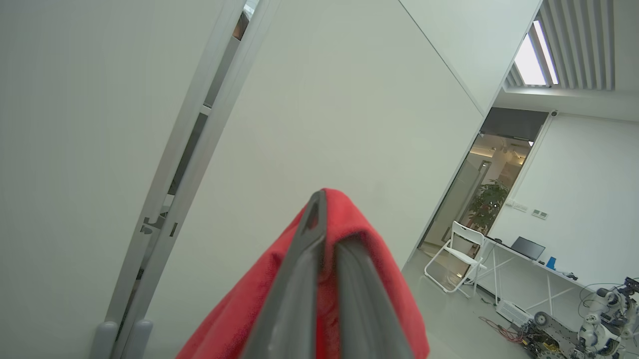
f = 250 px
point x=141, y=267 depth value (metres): 0.542
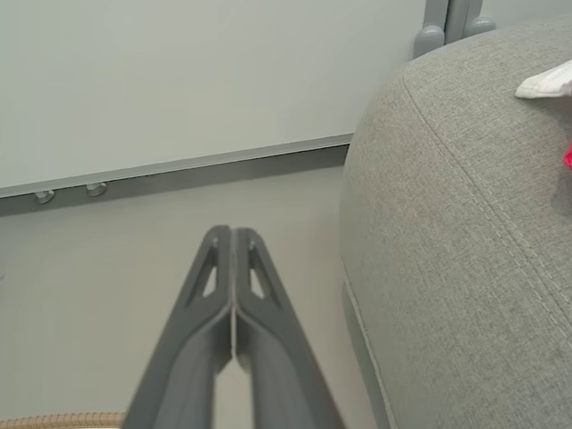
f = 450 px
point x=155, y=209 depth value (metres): 0.756
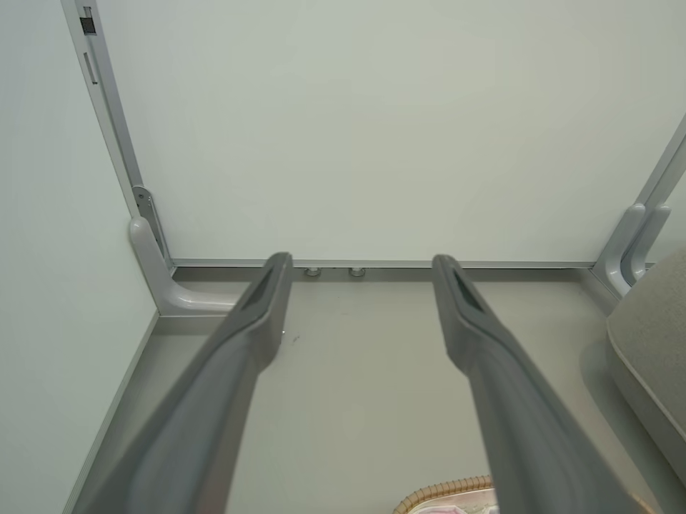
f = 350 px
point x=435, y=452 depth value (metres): 0.524
